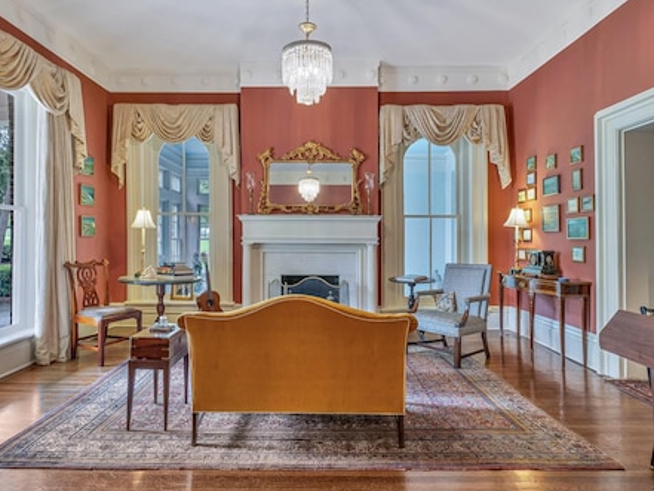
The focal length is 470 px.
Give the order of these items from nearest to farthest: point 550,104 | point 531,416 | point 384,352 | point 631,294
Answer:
point 384,352 → point 531,416 → point 631,294 → point 550,104

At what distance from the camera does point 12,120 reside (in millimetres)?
4394

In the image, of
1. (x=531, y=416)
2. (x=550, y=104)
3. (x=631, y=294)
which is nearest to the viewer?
(x=531, y=416)

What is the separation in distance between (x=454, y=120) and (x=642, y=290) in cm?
295

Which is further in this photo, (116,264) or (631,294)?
(116,264)

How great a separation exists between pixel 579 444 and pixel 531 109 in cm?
409

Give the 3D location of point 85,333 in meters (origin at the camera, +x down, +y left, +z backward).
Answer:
(1.01, 2.80, -5.33)

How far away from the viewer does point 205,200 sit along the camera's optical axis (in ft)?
20.7

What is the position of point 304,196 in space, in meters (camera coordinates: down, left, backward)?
(-0.63, 0.29, -5.95)

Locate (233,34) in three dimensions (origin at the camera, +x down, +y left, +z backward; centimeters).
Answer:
(-228, 102, -499)

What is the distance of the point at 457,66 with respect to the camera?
6070 mm

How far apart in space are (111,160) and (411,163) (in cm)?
396

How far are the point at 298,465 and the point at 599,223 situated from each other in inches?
137

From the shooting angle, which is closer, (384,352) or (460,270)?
(384,352)

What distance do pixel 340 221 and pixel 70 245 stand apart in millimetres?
3054

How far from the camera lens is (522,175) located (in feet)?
19.4

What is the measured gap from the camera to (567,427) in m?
3.09

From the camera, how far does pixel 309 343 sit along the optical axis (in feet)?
8.71

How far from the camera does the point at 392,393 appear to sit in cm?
274

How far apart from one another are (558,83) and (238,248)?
4189mm

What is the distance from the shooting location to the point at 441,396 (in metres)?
3.67

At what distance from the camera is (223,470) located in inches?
97.3
